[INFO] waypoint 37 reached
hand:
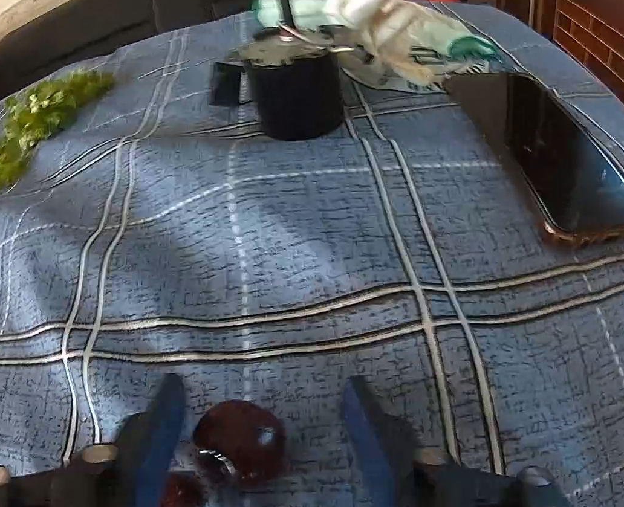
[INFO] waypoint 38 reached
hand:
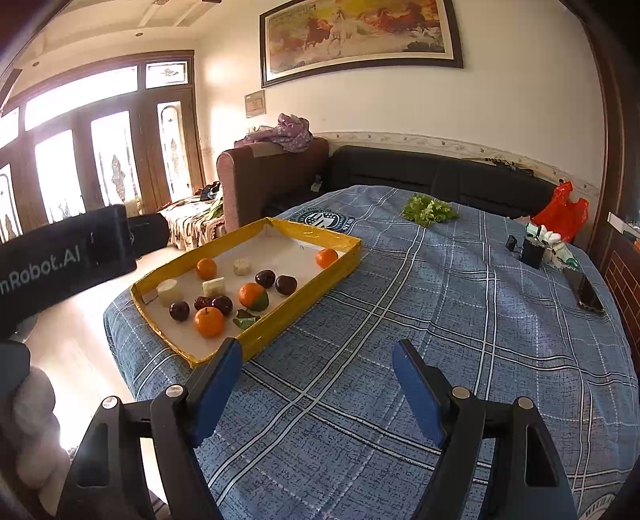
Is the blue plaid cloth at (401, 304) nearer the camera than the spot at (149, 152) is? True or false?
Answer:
True.
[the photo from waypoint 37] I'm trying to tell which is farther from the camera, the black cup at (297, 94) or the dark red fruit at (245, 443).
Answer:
The black cup.
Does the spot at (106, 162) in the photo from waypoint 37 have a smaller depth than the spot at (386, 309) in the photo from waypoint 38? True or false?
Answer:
True.
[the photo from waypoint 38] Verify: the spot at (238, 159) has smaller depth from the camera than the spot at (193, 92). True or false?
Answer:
True.
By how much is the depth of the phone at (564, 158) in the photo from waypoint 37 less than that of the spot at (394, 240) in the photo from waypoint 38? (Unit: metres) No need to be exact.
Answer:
0.30 m.
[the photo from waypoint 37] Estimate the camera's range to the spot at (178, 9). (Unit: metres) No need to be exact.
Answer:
1.00 m.
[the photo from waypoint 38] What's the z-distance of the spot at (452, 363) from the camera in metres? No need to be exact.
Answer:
0.23 m.
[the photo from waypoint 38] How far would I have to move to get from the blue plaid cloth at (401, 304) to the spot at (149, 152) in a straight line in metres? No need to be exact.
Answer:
3.33 m.
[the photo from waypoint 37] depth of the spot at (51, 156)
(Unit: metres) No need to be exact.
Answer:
0.26 m.
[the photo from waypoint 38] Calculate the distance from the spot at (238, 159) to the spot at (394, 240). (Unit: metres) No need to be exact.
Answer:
1.20 m.
